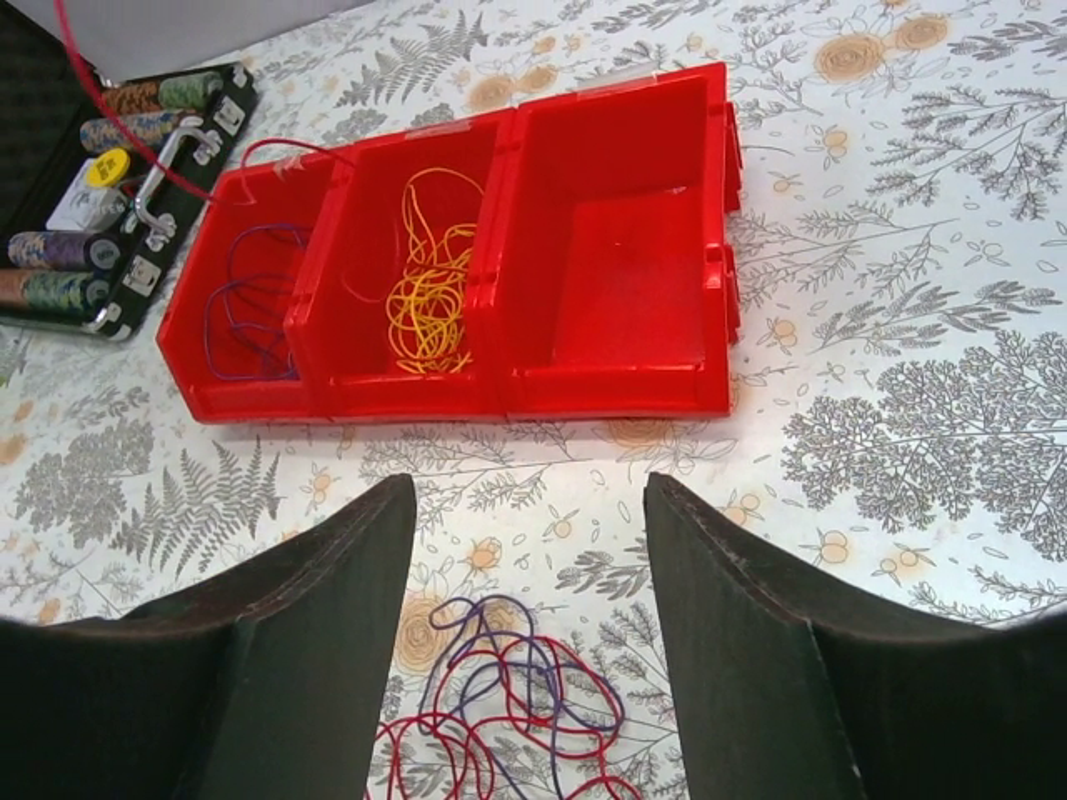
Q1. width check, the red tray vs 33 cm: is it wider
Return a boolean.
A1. False

